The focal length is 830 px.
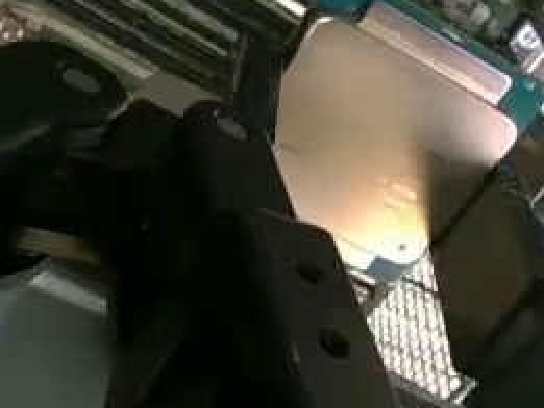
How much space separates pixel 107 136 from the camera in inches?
4.27

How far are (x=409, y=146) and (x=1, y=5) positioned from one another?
26.0 centimetres

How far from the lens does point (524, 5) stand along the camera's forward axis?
33.9cm

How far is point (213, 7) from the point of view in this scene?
0.35 m

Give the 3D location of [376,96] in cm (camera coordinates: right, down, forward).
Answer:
(1.8, -1.8, 13.9)

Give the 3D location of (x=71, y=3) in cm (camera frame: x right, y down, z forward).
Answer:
(-8.3, -8.4, 35.0)

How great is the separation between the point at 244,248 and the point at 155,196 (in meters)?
0.02

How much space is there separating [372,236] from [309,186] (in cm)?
1.6

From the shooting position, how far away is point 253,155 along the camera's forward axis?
10.8cm

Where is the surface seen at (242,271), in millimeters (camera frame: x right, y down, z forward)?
(-3, 7, 84)

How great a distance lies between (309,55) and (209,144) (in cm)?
3.7

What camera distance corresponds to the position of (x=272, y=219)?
0.300 feet

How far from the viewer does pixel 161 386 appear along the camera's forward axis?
0.09 m

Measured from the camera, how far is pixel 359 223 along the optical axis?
0.15m

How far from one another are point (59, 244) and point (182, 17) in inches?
10.25

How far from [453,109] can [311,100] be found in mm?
24

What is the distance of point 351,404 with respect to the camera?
0.237 feet

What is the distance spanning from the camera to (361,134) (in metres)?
0.14
